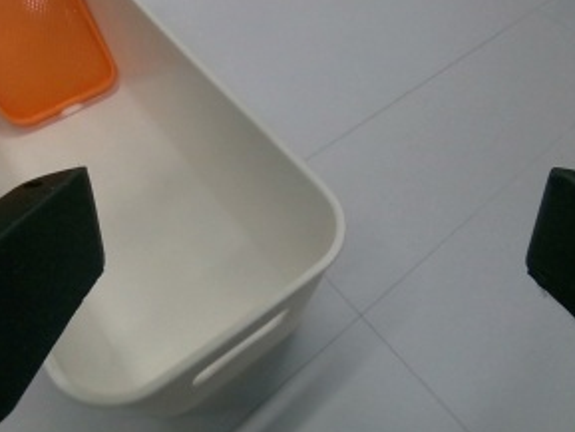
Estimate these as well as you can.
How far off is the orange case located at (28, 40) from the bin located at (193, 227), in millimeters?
149 millimeters.
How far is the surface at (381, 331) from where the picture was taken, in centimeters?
21.9 centimeters.
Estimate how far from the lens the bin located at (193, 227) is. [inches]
9.5 inches.
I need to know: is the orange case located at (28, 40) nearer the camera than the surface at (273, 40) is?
Yes.
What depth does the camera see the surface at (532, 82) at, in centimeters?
31.9 centimeters.
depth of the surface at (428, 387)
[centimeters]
20.7 centimeters.
